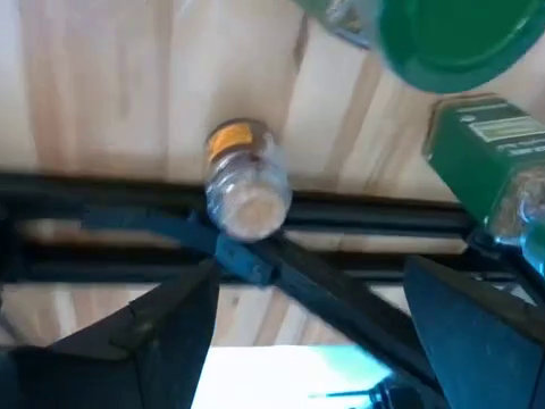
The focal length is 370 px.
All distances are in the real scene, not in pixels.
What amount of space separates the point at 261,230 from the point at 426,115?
0.133 meters

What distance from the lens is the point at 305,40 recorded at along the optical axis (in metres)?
0.192

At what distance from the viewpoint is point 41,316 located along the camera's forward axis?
0.288 m

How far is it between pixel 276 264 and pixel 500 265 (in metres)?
0.173

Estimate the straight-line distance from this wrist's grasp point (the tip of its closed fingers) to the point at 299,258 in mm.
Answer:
88

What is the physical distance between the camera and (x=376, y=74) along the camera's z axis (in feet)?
0.691

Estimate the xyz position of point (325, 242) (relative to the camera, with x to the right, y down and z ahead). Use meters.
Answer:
(0.040, 0.028, 0.275)

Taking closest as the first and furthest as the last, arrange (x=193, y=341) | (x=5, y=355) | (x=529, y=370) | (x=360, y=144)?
(x=5, y=355), (x=529, y=370), (x=193, y=341), (x=360, y=144)

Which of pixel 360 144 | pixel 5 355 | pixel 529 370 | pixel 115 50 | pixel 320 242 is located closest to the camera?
pixel 5 355

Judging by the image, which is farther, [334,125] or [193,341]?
[334,125]

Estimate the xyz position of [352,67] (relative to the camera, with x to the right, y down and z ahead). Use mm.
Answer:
(45, -77, 206)

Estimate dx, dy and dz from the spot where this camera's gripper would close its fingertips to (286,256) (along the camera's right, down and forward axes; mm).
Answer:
(-3, 8, 87)

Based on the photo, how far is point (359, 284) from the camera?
19.4 cm

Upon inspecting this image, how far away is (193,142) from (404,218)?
155 mm

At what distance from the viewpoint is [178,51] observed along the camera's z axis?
185mm

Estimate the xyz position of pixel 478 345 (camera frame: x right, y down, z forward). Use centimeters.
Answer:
(4.1, 2.8, 7.1)

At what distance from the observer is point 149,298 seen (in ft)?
0.250

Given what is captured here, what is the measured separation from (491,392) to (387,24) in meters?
0.081

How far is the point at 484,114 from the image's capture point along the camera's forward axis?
20.6 centimetres

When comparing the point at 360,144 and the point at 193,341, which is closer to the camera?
the point at 193,341

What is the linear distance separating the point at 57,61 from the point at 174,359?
0.552 feet

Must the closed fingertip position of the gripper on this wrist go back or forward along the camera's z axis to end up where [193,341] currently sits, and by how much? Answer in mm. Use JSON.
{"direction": "back", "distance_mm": 27}

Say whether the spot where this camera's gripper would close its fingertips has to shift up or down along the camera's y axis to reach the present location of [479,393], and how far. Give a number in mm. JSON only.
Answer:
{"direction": "down", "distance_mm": 18}

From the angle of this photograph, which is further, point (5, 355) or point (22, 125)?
point (22, 125)

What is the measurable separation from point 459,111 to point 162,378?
20.9 cm

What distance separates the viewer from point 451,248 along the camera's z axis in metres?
0.295

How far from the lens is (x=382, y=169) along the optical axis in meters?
0.258
